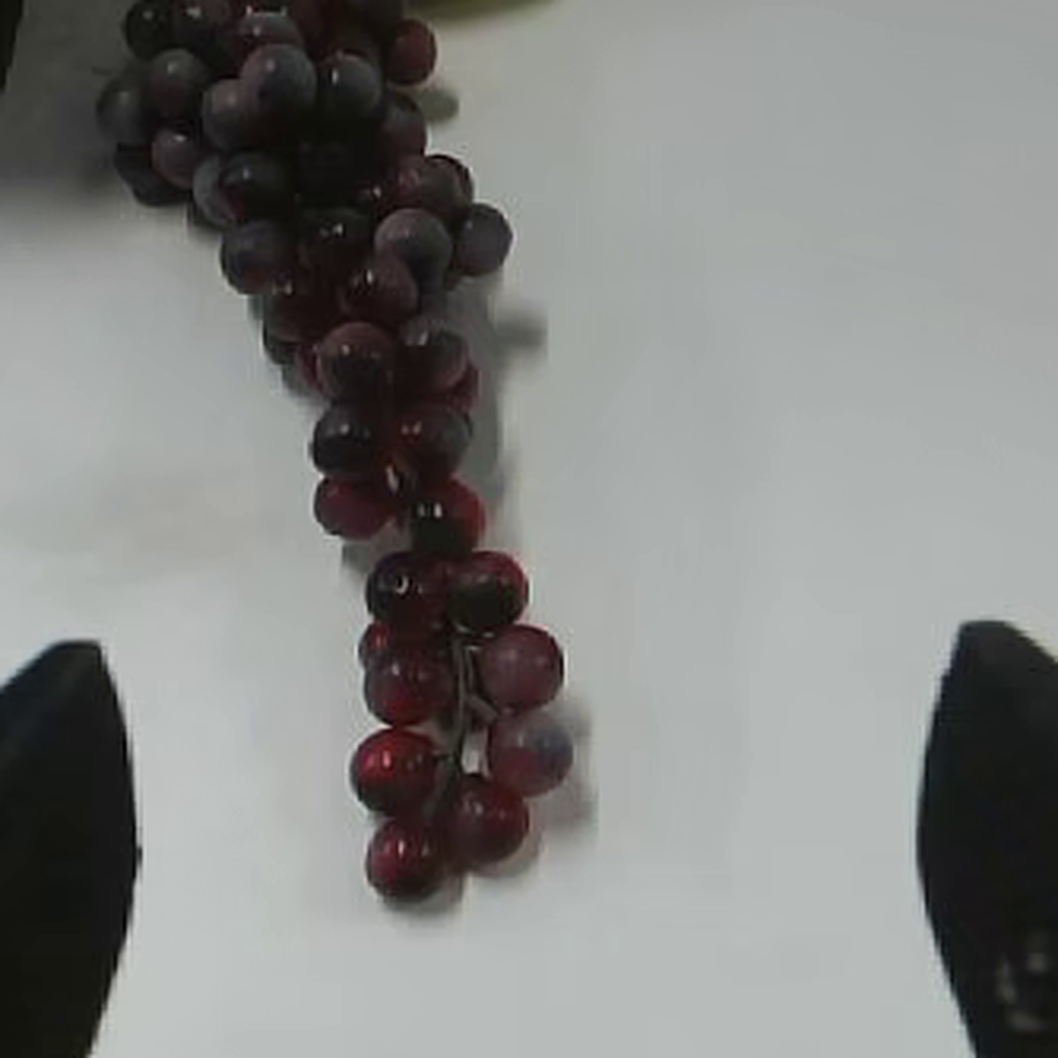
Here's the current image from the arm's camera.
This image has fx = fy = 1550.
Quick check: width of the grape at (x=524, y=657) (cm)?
1.9cm wide.

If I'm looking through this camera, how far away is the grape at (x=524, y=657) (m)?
It's roughly 0.361m from the lens.

